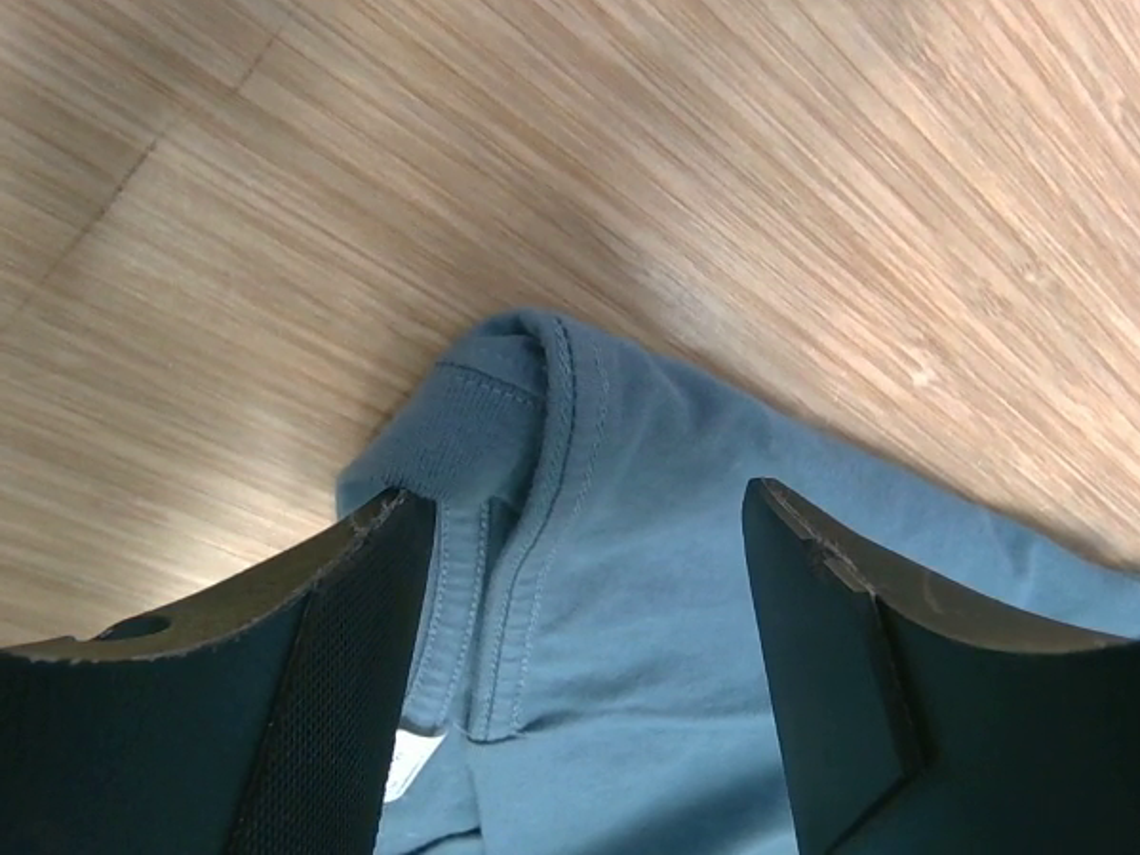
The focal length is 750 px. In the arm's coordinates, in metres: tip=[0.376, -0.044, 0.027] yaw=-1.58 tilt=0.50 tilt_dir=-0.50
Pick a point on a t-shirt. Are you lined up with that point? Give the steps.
T-shirt: pixel (590, 673)
Spot straight below the gripper: (592, 489)
Offset right in the image ~ 0.002 m
Offset up in the image ~ -0.059 m
Image right, in the arm's axes = (cos(yaw), sin(yaw)) = (cos(-1.58), sin(-1.58)) = (-0.009, -1.000)
Image up, in the arm's axes = (-sin(yaw), cos(yaw)) = (1.000, -0.009)
Move = offset right * image right + offset up * image up = 0.002 * (-0.009, -1.000) + (-0.059) * (1.000, -0.009) = (-0.059, -0.001) m
Goal = tip + move = (0.376, -0.044) + (-0.059, -0.001) = (0.317, -0.045) m
Distance to move = sqrt((-0.059)**2 + (-0.001)**2) = 0.059 m
Lined up (within 0.02 m)? 0.059 >= 0.02, so no
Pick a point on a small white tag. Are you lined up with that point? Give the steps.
Small white tag: pixel (412, 749)
Spot straight below the gripper: (592, 489)
Offset right in the image ~ -0.043 m
Offset up in the image ~ -0.072 m
Image right, in the arm's axes = (cos(yaw), sin(yaw)) = (cos(-1.58), sin(-1.58)) = (-0.009, -1.000)
Image up, in the arm's axes = (-sin(yaw), cos(yaw)) = (1.000, -0.009)
Move = offset right * image right + offset up * image up = -0.043 * (-0.009, -1.000) + (-0.072) * (1.000, -0.009) = (-0.072, 0.044) m
Goal = tip + move = (0.376, -0.044) + (-0.072, 0.044) = (0.304, 0.000) m
Distance to move = sqrt((-0.072)**2 + 0.044**2) = 0.084 m
Lined up (within 0.02 m)? 0.084 >= 0.02, so no
